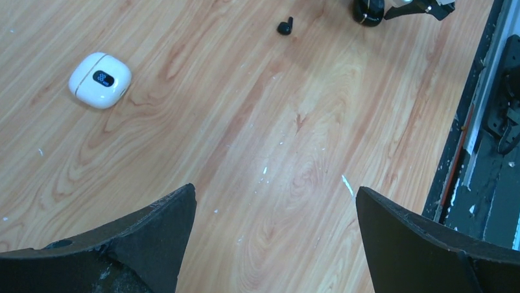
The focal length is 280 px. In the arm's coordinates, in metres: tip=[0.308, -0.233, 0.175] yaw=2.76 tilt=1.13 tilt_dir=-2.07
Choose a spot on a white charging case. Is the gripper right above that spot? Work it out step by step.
White charging case: at (100, 78)
Going straight down, the gripper lands at: (241, 206)
Gap right in the image ≈ -0.144 m
Gap up in the image ≈ 0.118 m
Image right, in the arm's axes = (cos(yaw), sin(yaw)) = (cos(2.76), sin(2.76)) = (-0.928, 0.372)
Image up, in the arm's axes = (-sin(yaw), cos(yaw)) = (-0.372, -0.928)
Move = gap right × image right + gap up × image up = -0.144 × (-0.928, 0.372) + 0.118 × (-0.372, -0.928) = (0.090, -0.163) m
Target = tip + move = (0.308, -0.233) + (0.090, -0.163) = (0.398, -0.396) m
Distance to move = √(0.090² + (-0.163)²) = 0.186 m
Lined up (within 0.02 m)? 0.186 ≥ 0.02, so no
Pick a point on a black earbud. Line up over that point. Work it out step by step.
Black earbud: at (286, 25)
Going straight down, the gripper lands at: (241, 206)
Gap right in the image ≈ 0.046 m
Gap up in the image ≈ 0.224 m
Image right, in the arm's axes = (cos(yaw), sin(yaw)) = (cos(2.76), sin(2.76)) = (-0.928, 0.372)
Image up, in the arm's axes = (-sin(yaw), cos(yaw)) = (-0.372, -0.928)
Move = gap right × image right + gap up × image up = 0.046 × (-0.928, 0.372) + 0.224 × (-0.372, -0.928) = (-0.126, -0.191) m
Target = tip + move = (0.308, -0.233) + (-0.126, -0.191) = (0.182, -0.424) m
Distance to move = √((-0.126)² + (-0.191)²) = 0.229 m
Already lined up (within 0.02 m)? 0.229 ≥ 0.02, so no
